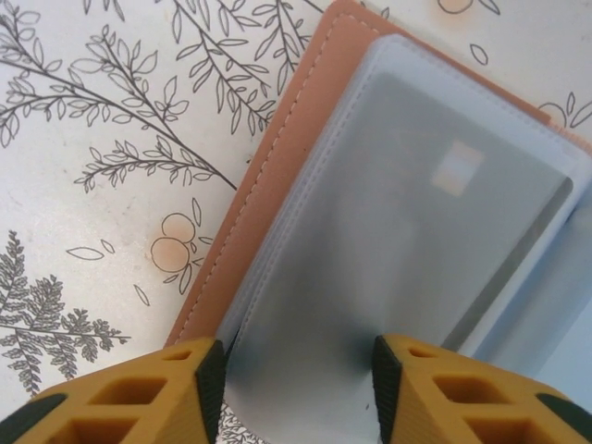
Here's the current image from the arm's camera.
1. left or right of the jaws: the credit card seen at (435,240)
Right
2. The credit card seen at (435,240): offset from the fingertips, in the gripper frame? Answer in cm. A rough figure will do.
Right: 3 centimeters, up: 3 centimeters and forward: 1 centimeter
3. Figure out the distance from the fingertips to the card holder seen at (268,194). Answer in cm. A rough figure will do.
Roughly 4 centimeters
